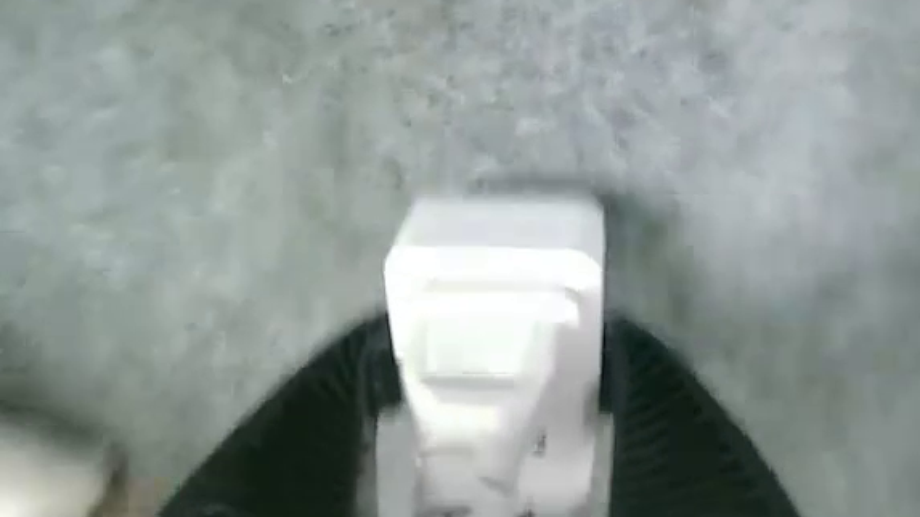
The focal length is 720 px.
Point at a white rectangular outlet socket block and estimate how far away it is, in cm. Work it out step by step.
Location: (522, 294)
Edges: (395, 354), (601, 354)
Apparent size = 601 - 395 = 206 px
Physical size ≈ 3.1 cm
Distance = focal length · physical size / apparent size = 720 · 3.1 / 206 = 10.8 cm
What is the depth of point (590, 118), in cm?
10.9
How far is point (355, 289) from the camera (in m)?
0.138
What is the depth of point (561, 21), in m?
0.102
